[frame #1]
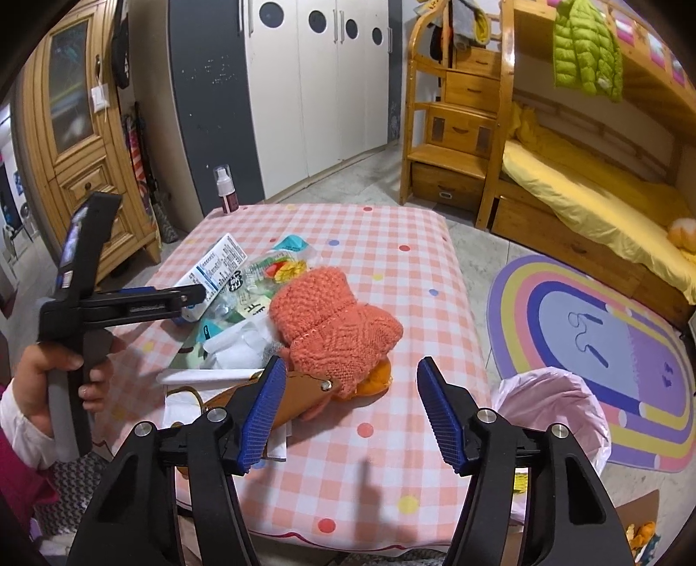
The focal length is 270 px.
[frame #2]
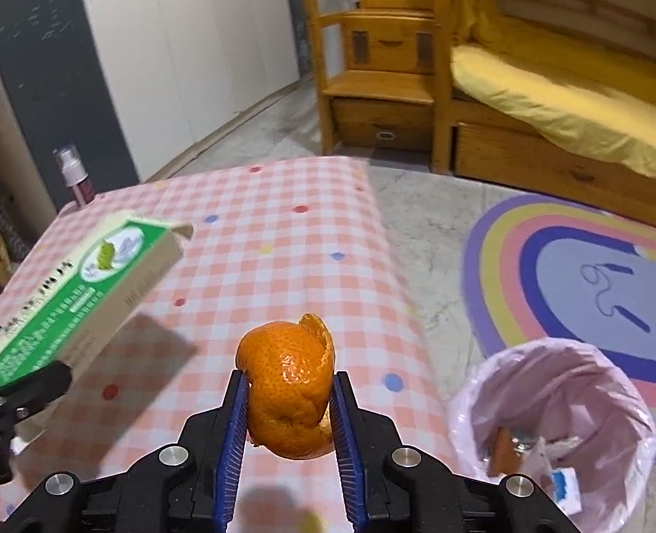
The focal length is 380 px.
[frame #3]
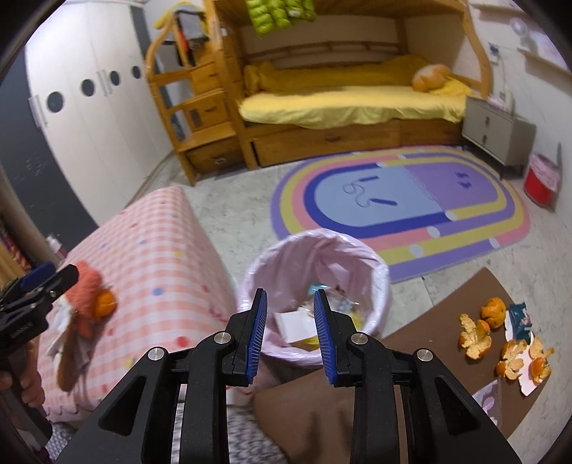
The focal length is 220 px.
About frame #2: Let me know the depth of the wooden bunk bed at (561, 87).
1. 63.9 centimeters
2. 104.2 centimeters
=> 2. 104.2 centimeters
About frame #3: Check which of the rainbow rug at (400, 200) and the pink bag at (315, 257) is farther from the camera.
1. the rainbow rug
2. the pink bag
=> 1. the rainbow rug
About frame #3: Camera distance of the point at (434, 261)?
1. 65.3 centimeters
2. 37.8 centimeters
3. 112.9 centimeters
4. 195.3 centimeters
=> 1. 65.3 centimeters
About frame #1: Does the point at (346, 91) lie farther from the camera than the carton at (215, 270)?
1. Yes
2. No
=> 1. Yes
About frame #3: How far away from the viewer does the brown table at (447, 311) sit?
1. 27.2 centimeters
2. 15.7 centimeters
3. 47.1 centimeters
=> 1. 27.2 centimeters
